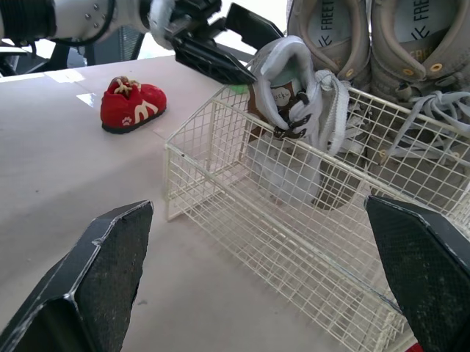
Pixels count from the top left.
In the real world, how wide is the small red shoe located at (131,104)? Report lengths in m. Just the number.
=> 0.090
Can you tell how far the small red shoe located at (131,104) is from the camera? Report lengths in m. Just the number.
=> 0.452
